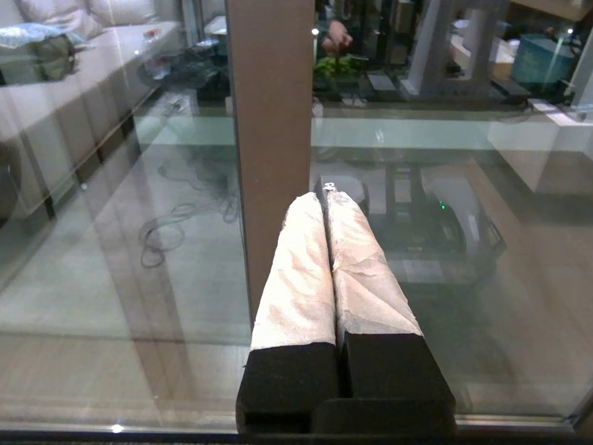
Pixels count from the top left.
For the log: distance between the brown frame post at pixel (270, 123) and the spot at pixel (260, 115), in metres? Format: JSON -> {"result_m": 0.012}
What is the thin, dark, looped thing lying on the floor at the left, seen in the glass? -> A cable or cord
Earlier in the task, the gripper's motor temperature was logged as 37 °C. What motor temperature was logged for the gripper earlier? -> The gripper's motor temperature was logged as 37 °C.
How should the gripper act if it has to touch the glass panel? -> It should touch the glass gently and slowly, without knocking or pressing hard, so it doesn't crack or scratch.
Which is closest to the camera between the spot at pixel (262, 258) and the spot at pixel (260, 115)? Format: JSON -> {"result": "spot at pixel (260, 115)"}
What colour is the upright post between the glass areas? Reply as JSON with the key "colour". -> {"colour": "brown"}
